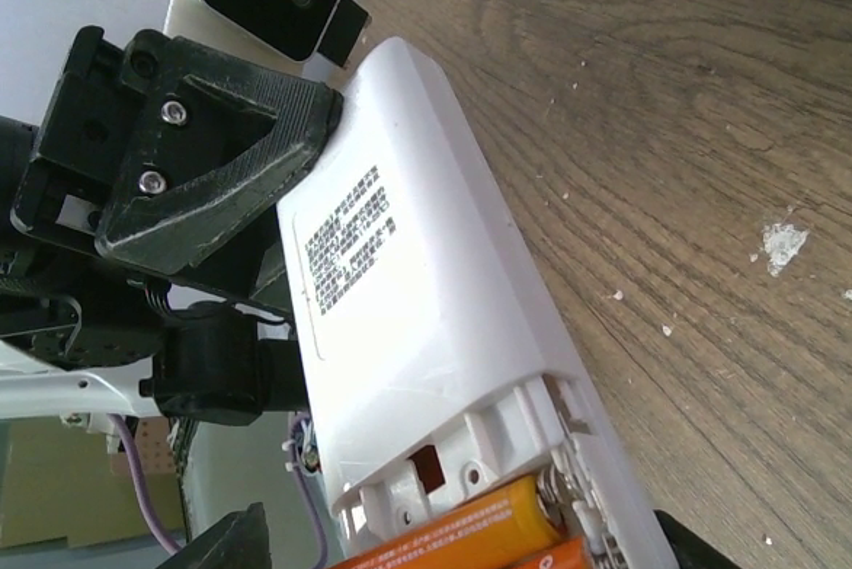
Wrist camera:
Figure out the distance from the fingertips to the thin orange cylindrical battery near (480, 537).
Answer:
1.8 cm
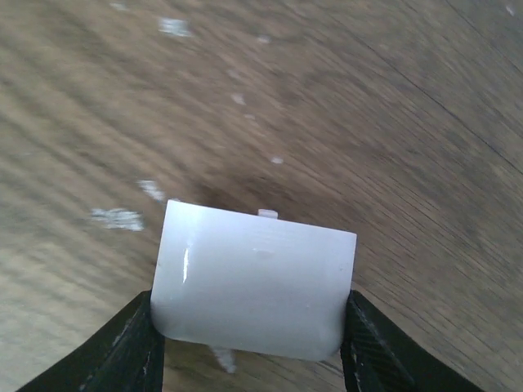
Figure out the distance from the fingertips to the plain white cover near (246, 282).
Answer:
1.7 cm
